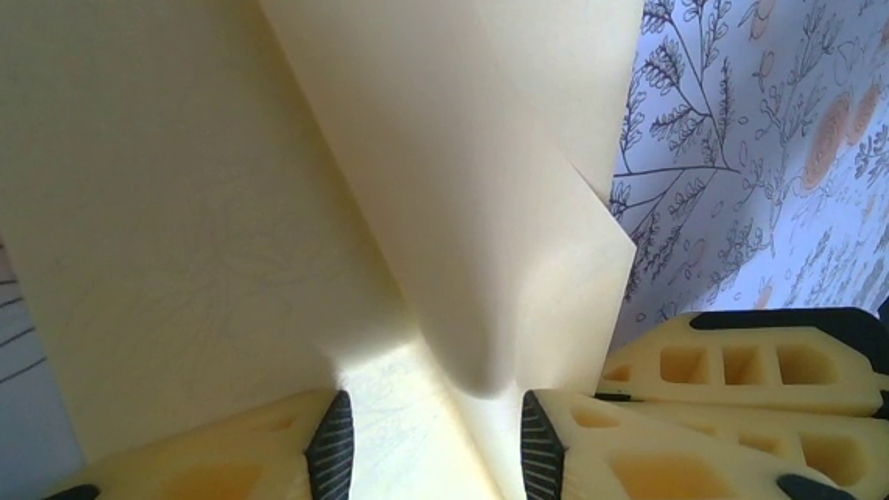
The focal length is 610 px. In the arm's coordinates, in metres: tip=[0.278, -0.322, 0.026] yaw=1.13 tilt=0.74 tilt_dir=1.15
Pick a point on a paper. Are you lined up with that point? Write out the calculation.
Paper: at (203, 164)
Going straight down, the gripper lands at: (393, 382)
Gap right in the picture ~ -0.025 m
Gap up in the picture ~ 0.046 m
Picture right, in the arm's axes = (cos(yaw), sin(yaw)) = (cos(1.13), sin(1.13)) = (0.427, 0.904)
Picture up, in the arm's axes = (-sin(yaw), cos(yaw)) = (-0.904, 0.427)
Move = gap right * picture right + gap up * picture up = -0.025 * (0.427, 0.904) + 0.046 * (-0.904, 0.427) = (-0.052, -0.003) m
Goal = tip + move = (0.278, -0.322) + (-0.052, -0.003) = (0.226, -0.325) m
Distance to move = sqrt((-0.052)**2 + (-0.003)**2) = 0.052 m
Lined up (within 0.02 m)? 0.052 >= 0.02, so no
